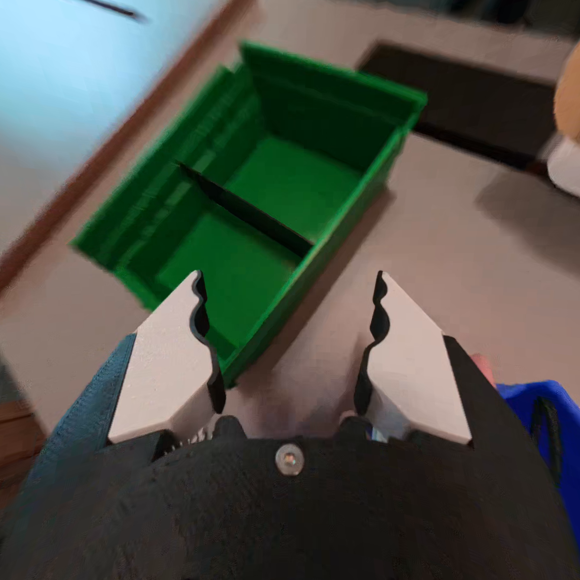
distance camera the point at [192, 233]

33.6 cm

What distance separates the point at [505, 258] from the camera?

24.3 cm

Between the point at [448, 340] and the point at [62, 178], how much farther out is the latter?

31.3 cm

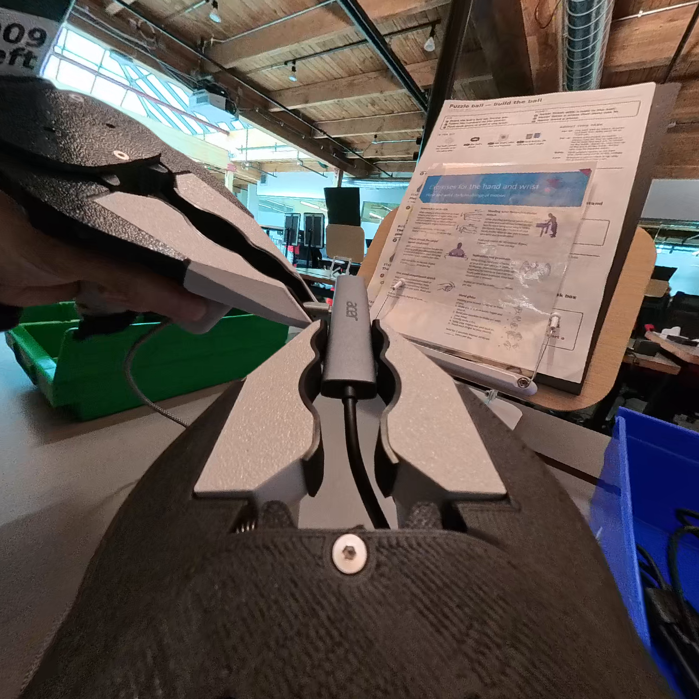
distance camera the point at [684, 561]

25.3 cm

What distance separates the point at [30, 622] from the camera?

15.1 cm

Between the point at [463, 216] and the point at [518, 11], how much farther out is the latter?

184.4 cm

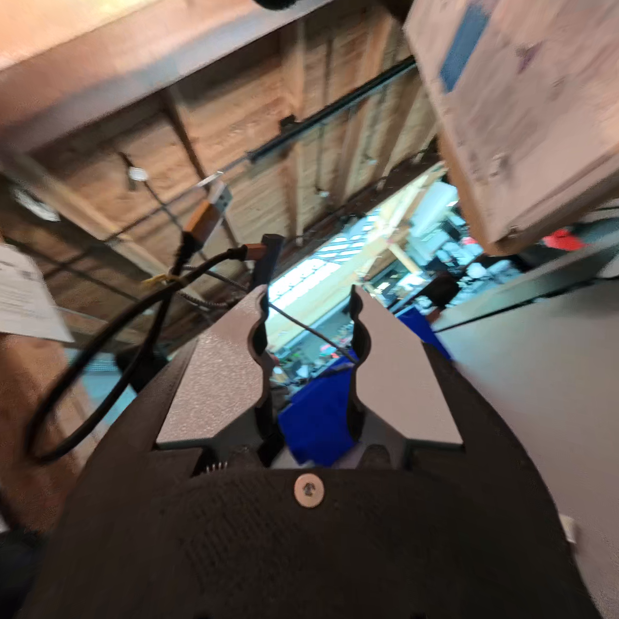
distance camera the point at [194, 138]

244.0 cm

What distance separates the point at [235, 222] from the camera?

424.4 cm

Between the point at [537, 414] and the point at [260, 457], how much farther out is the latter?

48.2 cm

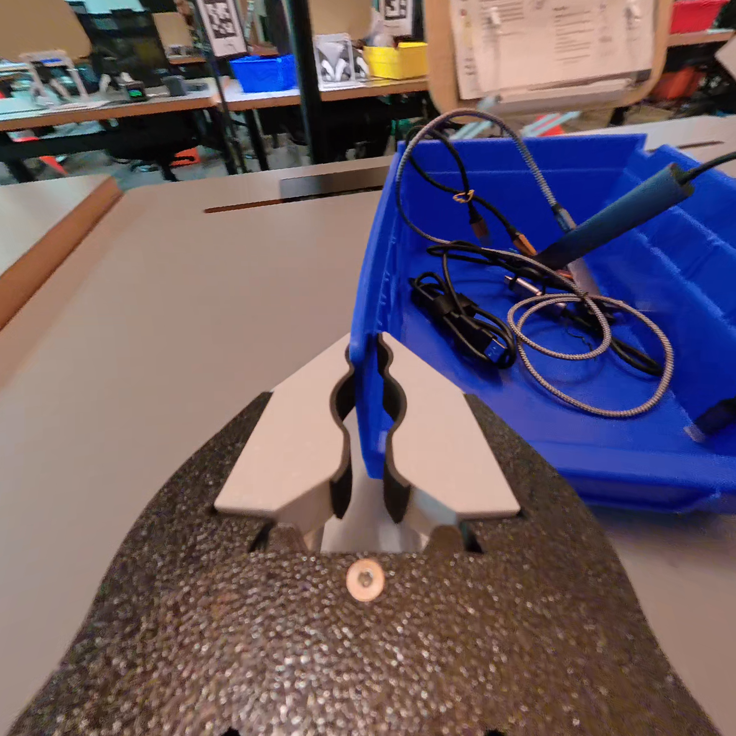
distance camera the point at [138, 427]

21.4 cm

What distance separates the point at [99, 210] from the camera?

48.4 cm

